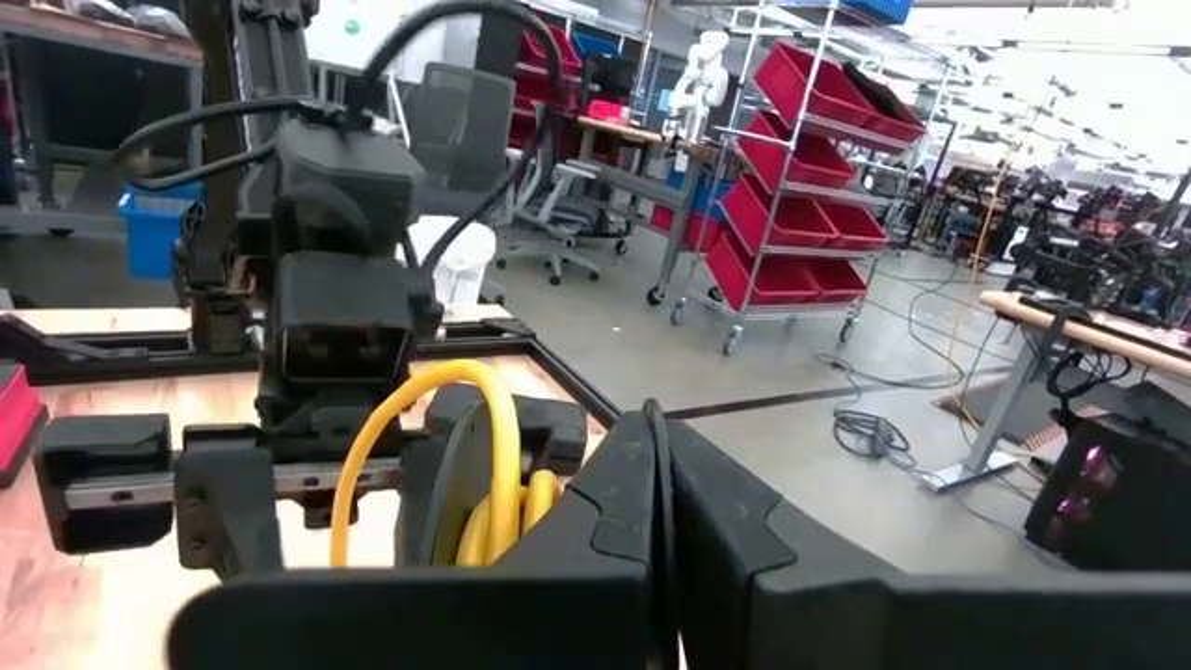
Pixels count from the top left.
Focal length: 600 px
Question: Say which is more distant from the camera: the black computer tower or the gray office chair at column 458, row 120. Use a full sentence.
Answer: Between the black computer tower and the gray office chair at column 458, row 120, the greater distance from the camera belongs to the gray office chair.

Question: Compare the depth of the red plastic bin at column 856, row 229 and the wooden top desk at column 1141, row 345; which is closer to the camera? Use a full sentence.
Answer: Depth-wise, of the red plastic bin at column 856, row 229 and the wooden top desk at column 1141, row 345, the nearer is the wooden top desk.

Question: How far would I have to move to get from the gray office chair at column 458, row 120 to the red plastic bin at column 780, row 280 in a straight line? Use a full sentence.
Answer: The direct distance between the gray office chair at column 458, row 120 and the red plastic bin at column 780, row 280 works out to 1.915 meters.

